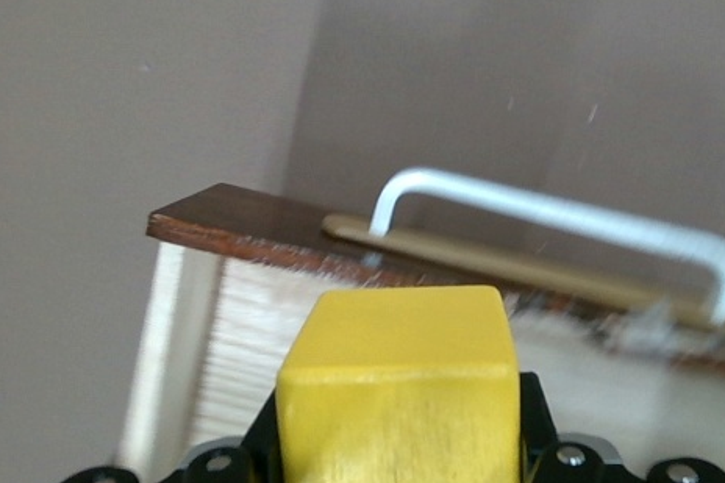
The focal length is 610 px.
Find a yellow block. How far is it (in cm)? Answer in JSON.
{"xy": [399, 377], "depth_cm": 12.2}
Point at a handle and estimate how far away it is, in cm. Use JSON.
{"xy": [714, 252], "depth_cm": 26.0}
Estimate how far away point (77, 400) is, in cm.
42.3
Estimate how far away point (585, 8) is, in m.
0.38
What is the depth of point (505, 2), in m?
0.38
